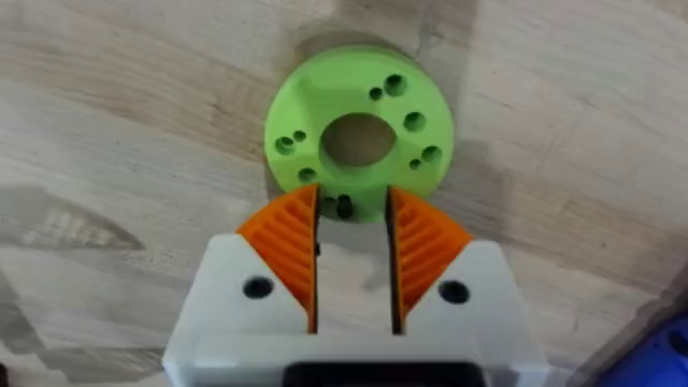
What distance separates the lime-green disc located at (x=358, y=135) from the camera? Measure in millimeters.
Around 201 millimeters
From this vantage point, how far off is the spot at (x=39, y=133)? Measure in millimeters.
Around 201 millimeters
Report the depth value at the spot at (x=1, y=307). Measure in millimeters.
Around 269 millimeters
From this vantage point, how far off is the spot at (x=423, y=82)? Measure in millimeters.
Around 185 millimeters
